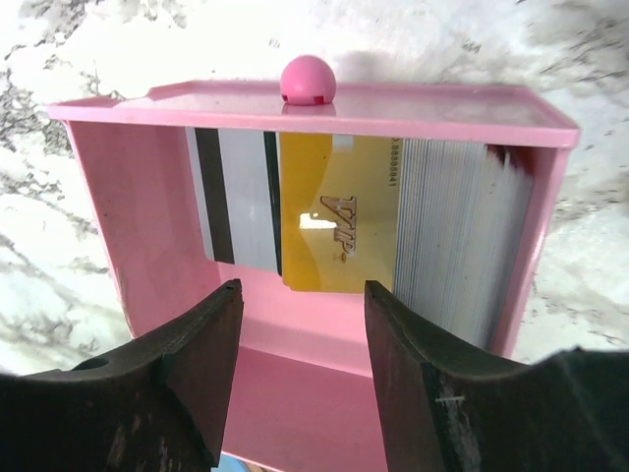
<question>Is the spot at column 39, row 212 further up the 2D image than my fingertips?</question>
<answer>yes</answer>
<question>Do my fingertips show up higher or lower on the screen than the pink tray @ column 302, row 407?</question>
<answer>higher</answer>
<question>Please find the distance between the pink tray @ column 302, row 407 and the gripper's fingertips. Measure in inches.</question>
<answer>~3.9 in</answer>
